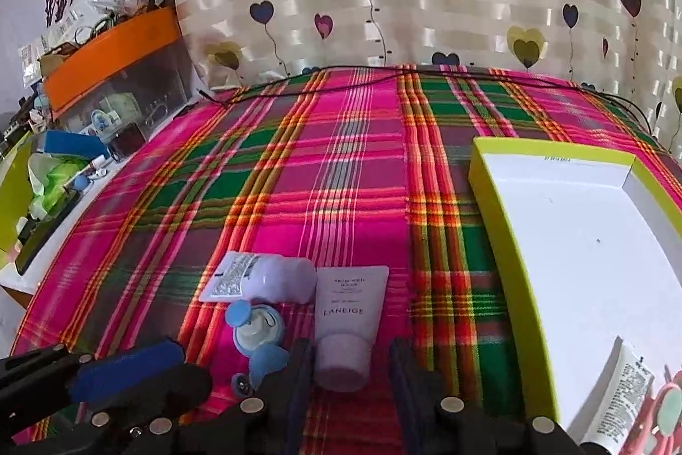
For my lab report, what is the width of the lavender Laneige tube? ~0.03 m.
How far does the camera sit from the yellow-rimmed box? ~0.14 m.
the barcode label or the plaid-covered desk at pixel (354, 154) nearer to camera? The barcode label.
